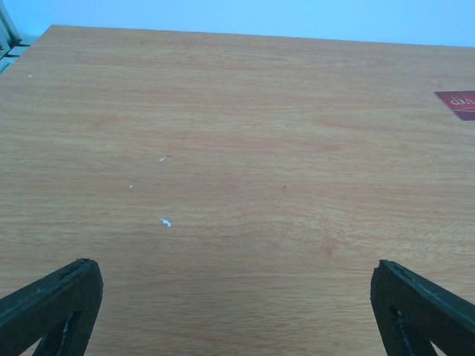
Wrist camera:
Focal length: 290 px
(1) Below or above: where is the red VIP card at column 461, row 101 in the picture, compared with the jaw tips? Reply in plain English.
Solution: In the picture, the red VIP card at column 461, row 101 is above the jaw tips.
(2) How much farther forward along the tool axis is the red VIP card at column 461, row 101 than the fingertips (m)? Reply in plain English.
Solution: Something like 0.261 m.
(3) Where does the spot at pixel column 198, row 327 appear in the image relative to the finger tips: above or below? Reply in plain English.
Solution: The spot at pixel column 198, row 327 appears below the finger tips in the image.
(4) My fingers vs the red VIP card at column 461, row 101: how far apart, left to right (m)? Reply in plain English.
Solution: 0.250 m to the right, roughly.
